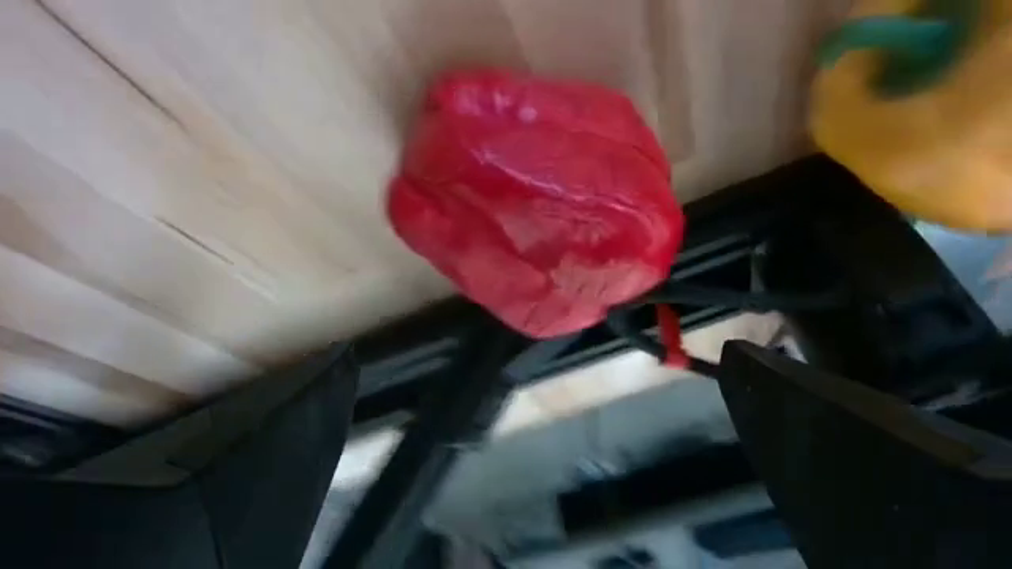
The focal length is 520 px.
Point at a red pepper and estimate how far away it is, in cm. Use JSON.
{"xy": [535, 207], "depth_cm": 13.7}
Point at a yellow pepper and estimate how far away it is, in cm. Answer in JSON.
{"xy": [911, 94], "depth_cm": 14.1}
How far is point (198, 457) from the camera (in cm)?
6.2
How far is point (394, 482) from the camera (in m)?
0.211
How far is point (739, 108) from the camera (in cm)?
18.7
